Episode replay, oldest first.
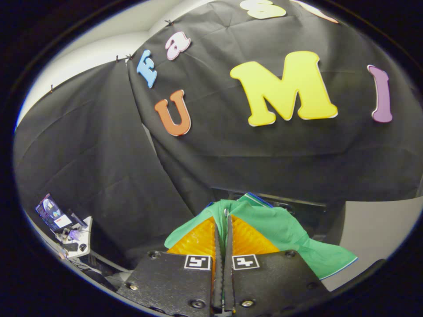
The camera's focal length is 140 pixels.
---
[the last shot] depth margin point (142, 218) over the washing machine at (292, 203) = 382 millimeters.
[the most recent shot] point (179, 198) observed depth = 1200 millimeters.
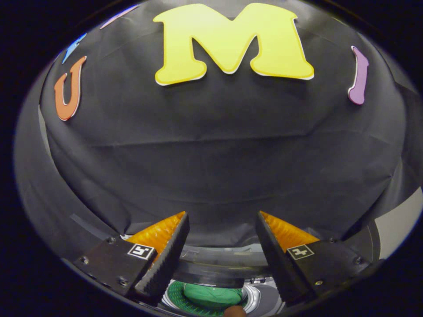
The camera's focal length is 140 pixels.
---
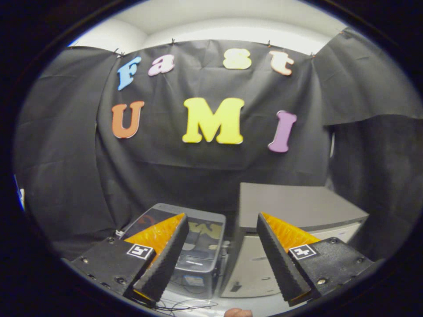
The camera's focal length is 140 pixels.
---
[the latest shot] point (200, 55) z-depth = 789 millimeters.
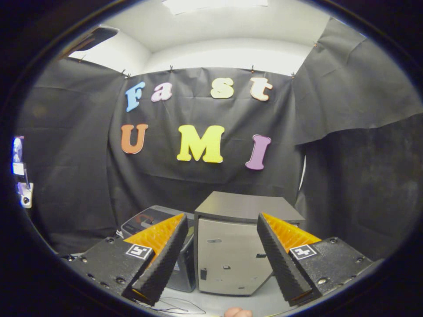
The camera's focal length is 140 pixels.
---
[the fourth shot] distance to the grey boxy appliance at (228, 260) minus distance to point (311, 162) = -357 millimeters.
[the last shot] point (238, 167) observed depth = 1038 millimeters.
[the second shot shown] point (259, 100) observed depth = 283 millimeters.
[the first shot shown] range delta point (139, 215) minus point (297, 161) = 529 millimeters.
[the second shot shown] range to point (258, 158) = 391 millimeters.
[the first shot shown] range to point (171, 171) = 1172 millimeters.
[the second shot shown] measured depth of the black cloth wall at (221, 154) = 391 millimeters.
